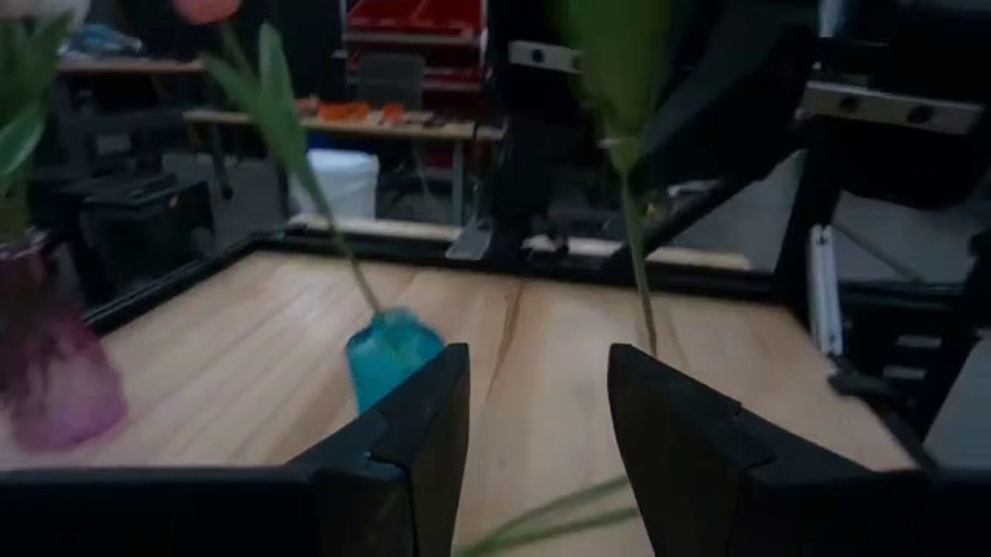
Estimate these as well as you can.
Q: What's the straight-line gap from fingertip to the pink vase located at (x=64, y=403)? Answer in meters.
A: ~0.412m
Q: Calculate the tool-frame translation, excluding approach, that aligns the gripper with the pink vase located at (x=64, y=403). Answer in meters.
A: left: 0.324m / down: 0.148m
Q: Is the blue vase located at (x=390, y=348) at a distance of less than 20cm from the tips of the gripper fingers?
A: nope
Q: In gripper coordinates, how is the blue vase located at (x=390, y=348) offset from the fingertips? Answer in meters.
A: left: 0.085m / down: 0.104m / forward: 0.210m
